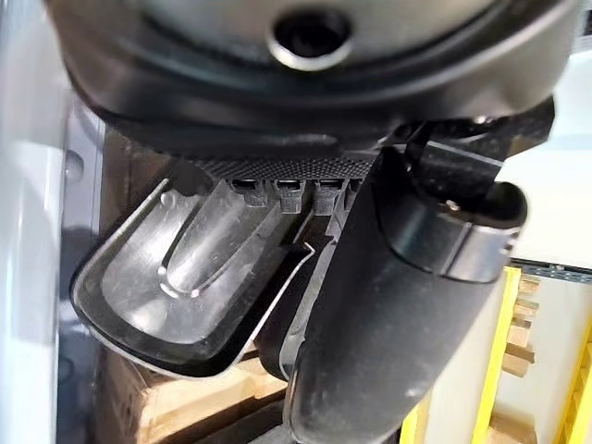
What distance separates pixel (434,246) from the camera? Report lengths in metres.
roughly 0.062 m
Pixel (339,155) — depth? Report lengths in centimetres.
roughly 7.1 cm
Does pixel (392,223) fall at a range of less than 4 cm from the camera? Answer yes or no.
no
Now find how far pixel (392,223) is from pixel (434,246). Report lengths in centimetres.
roughly 1.0 cm
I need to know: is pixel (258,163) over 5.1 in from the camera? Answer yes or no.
no
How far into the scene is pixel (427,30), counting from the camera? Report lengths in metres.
roughly 0.041 m
